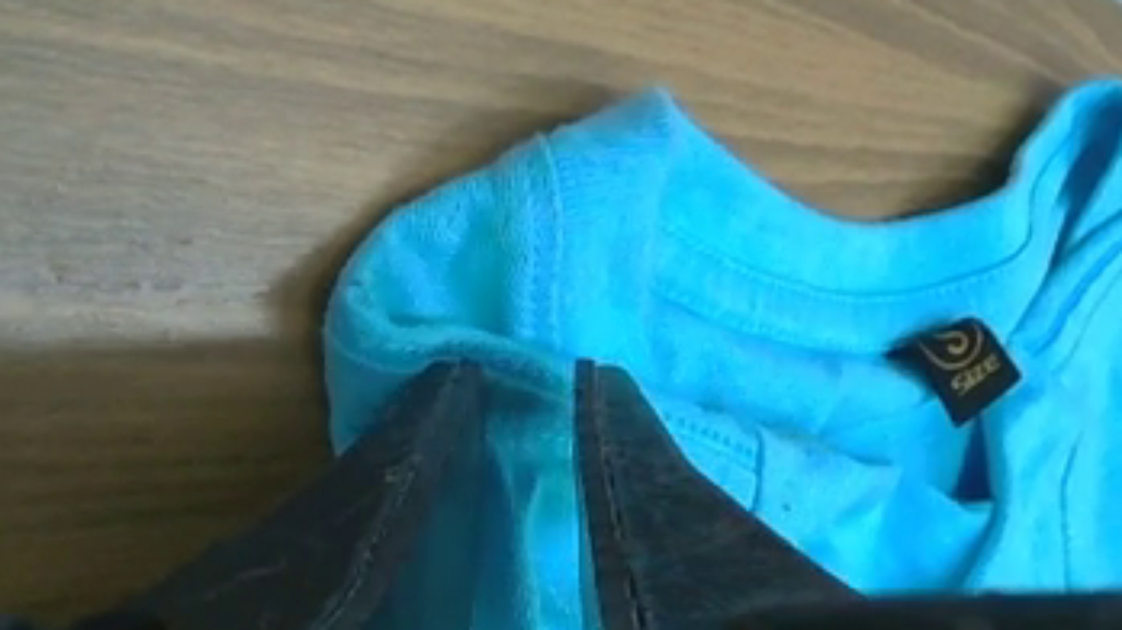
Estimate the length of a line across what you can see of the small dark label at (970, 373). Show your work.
Actual size ≈ 1.7 cm
Edge pixels: (929, 332), (995, 398)
Apparent size = √((995 - 929)² + (398 - 332)²) = 93 px
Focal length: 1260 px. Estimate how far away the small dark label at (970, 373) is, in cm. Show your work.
Depth = focal length · actual size / apparent size = 1260 · 1.7 / 93 = 23.0 cm
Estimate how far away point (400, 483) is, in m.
0.102
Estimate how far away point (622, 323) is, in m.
0.161
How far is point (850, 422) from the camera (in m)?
0.207
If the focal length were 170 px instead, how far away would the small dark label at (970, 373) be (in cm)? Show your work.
Depth = focal length · actual size / apparent size = 170 · 1.7 / 93 = 3.1 cm
